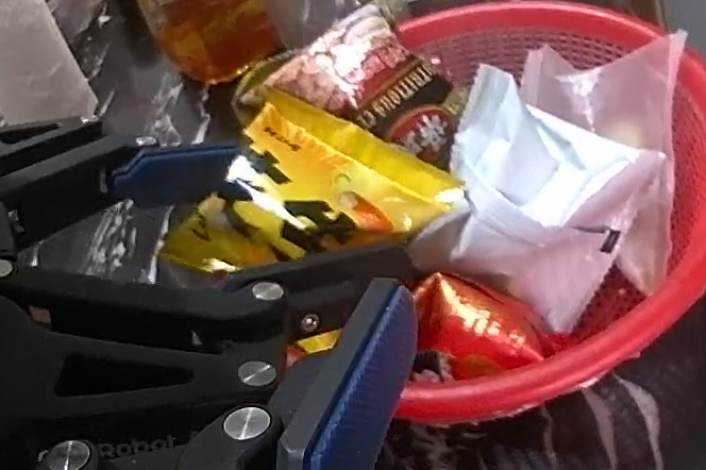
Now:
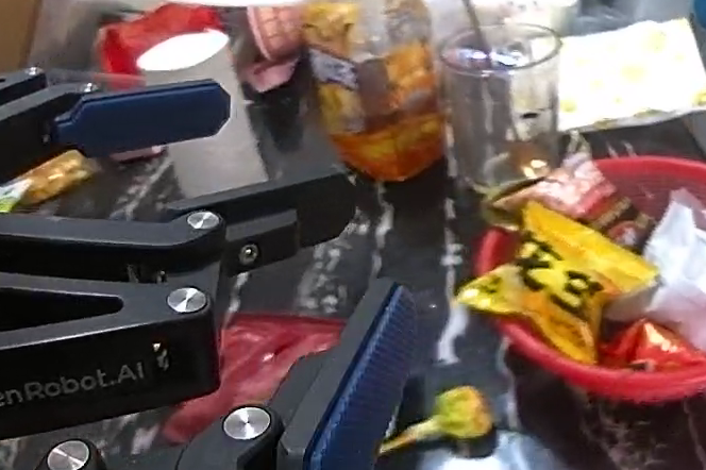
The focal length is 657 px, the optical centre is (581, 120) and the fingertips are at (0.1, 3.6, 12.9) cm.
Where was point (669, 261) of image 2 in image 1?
[482, 168]
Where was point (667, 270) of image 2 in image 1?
[477, 186]
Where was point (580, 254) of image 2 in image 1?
[332, 169]
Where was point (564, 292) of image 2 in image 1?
[280, 238]
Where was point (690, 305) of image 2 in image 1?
[519, 246]
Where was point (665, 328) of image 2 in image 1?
[481, 286]
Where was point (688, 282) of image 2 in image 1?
[511, 206]
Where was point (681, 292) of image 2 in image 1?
[499, 225]
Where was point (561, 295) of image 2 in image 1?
[278, 242]
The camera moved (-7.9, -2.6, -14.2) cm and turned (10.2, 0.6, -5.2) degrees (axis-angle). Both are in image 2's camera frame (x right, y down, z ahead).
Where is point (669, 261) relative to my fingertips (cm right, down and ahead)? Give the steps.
Same point in image 1: (482, 168)
Lens distortion: small
With the camera's turn undone = (482, 168) rotated by (-10.2, -0.6, 5.2) degrees = (463, 279)
Parallax in x = 463 − 669 = -206 px
Pixels from centre = 463 − 581 = -118 px
Depth = (focal length × move right − pixels from centre × move ahead) ÷ parallax = (657 × (-7.9) − (-118) × (-14.2)) ÷ (-206) = (-5190.3 − 1675.6) ÷ (-206) = -6865.9 ÷ (-206) = 33.3 cm
Right of the camera ≈ 4.6 cm
Down from the camera ≈ 7.3 cm
From the fingertips = (right, down, depth) − fingertips = (4.6, 7.3, 33.3) − (0.1, 3.6, 12.9) = (4.5, 3.7, 20.4) cm
Would the fingertips close on that exact spot? no
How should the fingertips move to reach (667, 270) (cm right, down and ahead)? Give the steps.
Same point in image 1: (477, 186)
Lens distortion: small
With the camera's turn undone = (477, 186) rotated by (-10.2, -0.6, 5.2) degrees = (455, 297)
Parallax in x = 455 − 667 = -212 px
Pixels from centre = 455 − 581 = -126 px
Depth = (focal length × move right − pixels from centre × move ahead) ÷ parallax = (657 × (-7.9) − (-126) × (-14.2)) ÷ (-212) = (-5190.3 − 1789.2) ÷ (-212) = -6979.5 ÷ (-212) = 32.9 cm
Right of the camera ≈ 4.4 cm
Down from the camera ≈ 7.7 cm
From the fingertips = (right, down, depth) − fingertips = (4.4, 7.7, 32.9) − (0.1, 3.6, 12.9) = (4.3, 4.1, 20.0) cm
Would the fingertips close on that exact spot? no
